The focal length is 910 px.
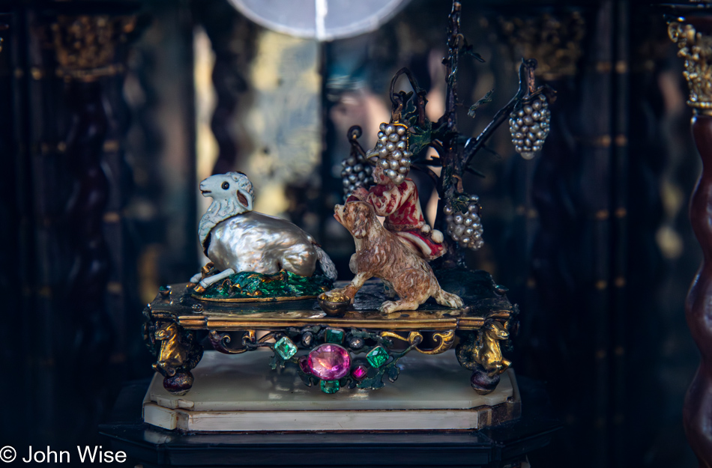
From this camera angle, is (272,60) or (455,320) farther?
(272,60)

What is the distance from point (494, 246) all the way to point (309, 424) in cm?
125

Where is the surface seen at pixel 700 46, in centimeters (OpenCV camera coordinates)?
(80, -43, 210)

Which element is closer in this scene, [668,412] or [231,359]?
[231,359]

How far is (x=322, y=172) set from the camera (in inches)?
124

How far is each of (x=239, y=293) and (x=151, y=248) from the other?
1052 mm

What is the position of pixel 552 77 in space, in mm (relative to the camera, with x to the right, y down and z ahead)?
(655, -521, 3018)

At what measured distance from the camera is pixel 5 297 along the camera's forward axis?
3104 mm

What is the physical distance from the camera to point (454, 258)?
242cm

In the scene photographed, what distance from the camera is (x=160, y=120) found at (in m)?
3.12

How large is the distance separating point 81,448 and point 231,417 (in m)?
1.31

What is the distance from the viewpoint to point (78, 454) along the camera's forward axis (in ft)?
10.5

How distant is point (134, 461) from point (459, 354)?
1.30 metres

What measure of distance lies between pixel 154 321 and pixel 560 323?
1.53m

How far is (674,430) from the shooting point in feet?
10.4

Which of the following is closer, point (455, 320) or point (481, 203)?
point (455, 320)

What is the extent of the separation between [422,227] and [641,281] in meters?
1.17

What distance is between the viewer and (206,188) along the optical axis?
2.31 meters

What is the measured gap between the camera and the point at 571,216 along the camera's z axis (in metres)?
3.10

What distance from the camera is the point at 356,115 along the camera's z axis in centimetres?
310

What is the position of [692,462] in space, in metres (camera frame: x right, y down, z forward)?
(1.18, 0.80, 3.16)
